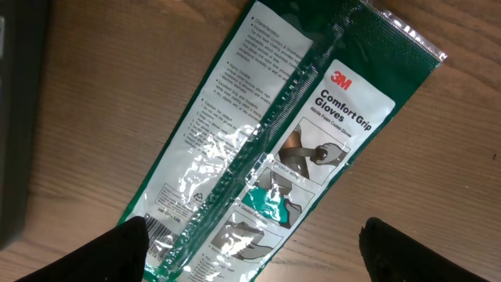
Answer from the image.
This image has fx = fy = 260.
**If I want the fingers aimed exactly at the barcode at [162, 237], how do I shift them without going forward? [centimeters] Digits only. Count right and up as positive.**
(-8.5, -11.6)

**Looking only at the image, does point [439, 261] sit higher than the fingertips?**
no

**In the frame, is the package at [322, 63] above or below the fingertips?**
above

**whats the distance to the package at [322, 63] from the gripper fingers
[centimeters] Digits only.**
14.2

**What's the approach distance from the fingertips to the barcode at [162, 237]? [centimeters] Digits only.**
10.5

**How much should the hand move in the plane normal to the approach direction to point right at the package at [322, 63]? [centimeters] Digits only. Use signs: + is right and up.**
(5.3, 4.1)

